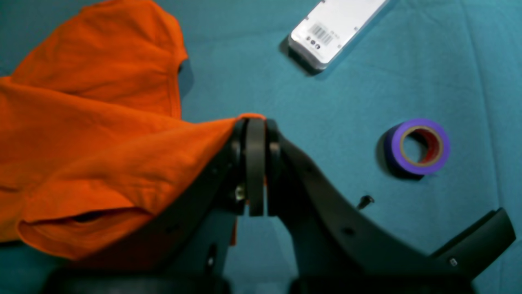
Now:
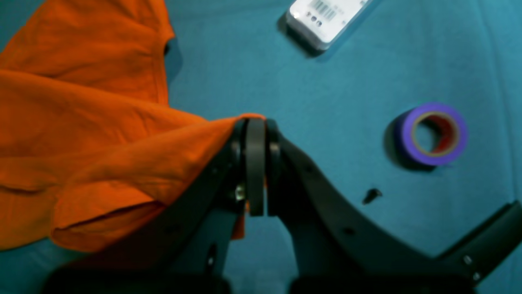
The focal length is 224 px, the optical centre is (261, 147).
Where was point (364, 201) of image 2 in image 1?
[359, 207]
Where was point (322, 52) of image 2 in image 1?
[320, 71]
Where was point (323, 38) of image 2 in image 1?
[321, 59]
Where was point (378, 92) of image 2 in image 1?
[371, 108]
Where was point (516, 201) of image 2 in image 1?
[501, 208]
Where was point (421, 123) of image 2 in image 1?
[409, 136]
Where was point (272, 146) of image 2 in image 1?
on the gripper
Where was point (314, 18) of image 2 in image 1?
[313, 41]
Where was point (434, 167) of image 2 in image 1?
[422, 176]
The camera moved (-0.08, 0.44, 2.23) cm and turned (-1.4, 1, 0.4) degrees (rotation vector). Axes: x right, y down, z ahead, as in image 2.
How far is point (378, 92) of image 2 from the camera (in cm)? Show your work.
Same point in image 1: (371, 108)
Lens distortion: small
Without the rotation = (371, 108) rotated by (1.4, -1, -0.4) degrees = (366, 102)
Shift in x = 366 - 378 = -12 px
Pixels from centre = 366 - 261 = 105 px
Depth = (focal length * move right - pixels from centre * move ahead) / shift = (224 * (-0.08) - 105 * 2.23) / (-12) = (-17.92 - 234.15) / (-12) = -252.07 / (-12) = 21.0 cm
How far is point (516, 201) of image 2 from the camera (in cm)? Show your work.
Same point in image 1: (501, 208)
Lens distortion: too large to triangulate
Depth by eye: about 19.4 cm
